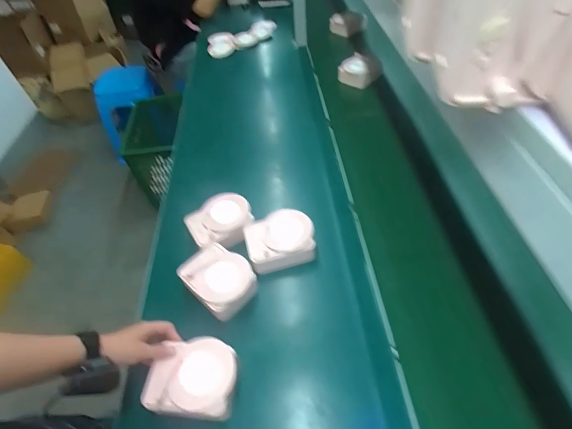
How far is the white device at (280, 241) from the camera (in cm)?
68.3
